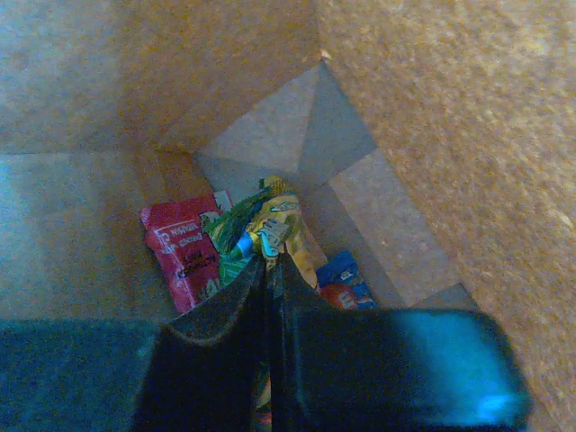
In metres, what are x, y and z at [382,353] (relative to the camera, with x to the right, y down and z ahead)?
(0.008, 0.012, 0.032)

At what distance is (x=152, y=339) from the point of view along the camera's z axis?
3.6cm

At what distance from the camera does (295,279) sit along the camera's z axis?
0.355ft

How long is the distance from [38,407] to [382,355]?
2.9cm

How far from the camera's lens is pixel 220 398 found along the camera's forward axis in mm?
61

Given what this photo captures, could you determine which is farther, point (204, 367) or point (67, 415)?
point (204, 367)

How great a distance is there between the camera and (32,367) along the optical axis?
0.100ft

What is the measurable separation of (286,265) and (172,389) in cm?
8.3

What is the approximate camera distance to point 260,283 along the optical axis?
0.374 ft

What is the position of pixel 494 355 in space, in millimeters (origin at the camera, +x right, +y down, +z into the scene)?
(19, 12, 32)

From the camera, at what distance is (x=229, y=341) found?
66 mm

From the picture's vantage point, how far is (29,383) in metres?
0.030

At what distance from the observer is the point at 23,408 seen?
0.029 m

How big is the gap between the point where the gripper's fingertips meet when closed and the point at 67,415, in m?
0.122

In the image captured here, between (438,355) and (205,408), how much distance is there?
41 mm

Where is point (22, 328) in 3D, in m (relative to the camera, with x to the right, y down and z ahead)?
(-0.025, 0.010, 0.033)

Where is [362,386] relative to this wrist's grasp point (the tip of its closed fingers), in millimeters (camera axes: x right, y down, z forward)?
(15, -2, -118)

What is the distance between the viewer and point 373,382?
3.1 cm
